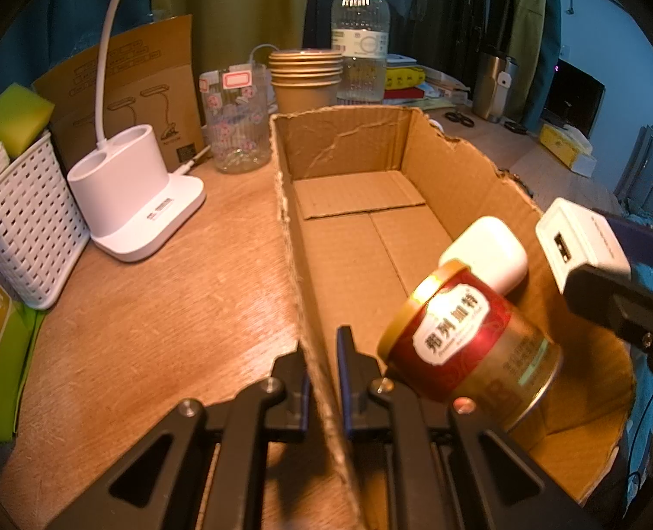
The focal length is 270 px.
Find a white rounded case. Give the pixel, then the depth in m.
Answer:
[484,253], 0.121 m

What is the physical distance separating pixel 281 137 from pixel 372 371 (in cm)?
17.7

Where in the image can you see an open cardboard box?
(289,231)

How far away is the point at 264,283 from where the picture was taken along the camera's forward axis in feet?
0.52

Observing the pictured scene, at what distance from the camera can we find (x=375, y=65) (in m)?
0.22

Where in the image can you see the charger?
(579, 240)

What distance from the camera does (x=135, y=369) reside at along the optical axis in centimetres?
11.4

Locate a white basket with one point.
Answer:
(25, 231)

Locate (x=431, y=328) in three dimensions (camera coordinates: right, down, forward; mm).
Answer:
(36, 21, 83)

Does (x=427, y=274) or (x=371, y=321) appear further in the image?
(x=427, y=274)

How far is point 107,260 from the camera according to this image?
0.16 metres

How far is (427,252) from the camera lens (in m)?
0.17

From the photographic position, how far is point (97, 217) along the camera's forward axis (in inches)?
5.93

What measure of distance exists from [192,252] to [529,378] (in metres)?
0.20

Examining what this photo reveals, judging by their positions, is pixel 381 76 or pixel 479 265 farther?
pixel 381 76

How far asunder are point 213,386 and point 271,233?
110 millimetres

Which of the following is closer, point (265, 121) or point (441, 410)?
point (441, 410)

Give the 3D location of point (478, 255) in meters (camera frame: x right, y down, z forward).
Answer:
(0.081, -0.005, 0.124)

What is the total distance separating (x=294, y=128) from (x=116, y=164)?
0.15 meters

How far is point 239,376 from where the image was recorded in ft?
0.40

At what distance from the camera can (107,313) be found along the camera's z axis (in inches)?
5.26

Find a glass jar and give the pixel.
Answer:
[236,119]
